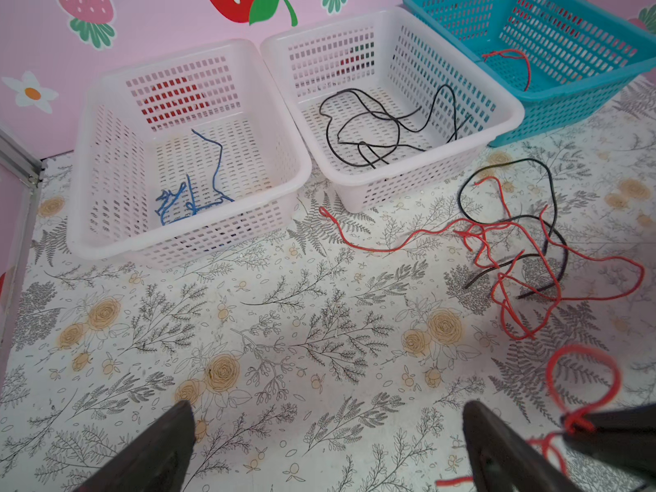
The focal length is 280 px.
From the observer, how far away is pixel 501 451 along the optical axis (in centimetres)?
7.1

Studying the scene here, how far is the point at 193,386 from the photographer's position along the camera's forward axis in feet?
1.000

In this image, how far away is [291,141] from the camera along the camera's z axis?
1.123 feet

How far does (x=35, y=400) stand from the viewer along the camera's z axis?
1.023 feet

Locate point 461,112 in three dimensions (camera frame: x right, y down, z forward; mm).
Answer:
(198, -185, 411)

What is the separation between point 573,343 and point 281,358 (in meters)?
0.324

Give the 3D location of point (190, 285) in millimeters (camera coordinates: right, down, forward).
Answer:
(-182, 50, 368)

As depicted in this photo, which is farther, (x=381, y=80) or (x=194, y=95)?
(x=381, y=80)

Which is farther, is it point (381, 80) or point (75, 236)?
point (381, 80)

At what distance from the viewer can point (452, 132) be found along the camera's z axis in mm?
429

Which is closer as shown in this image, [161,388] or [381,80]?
[161,388]

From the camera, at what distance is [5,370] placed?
1.097 ft

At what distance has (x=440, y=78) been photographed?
17.11 inches

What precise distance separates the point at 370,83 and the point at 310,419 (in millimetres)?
540

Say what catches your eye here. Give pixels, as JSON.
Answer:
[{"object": "red strand", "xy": [504, 53]}]

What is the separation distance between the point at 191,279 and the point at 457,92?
0.456 meters

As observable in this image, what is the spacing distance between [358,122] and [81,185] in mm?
405

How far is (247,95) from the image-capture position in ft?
1.680
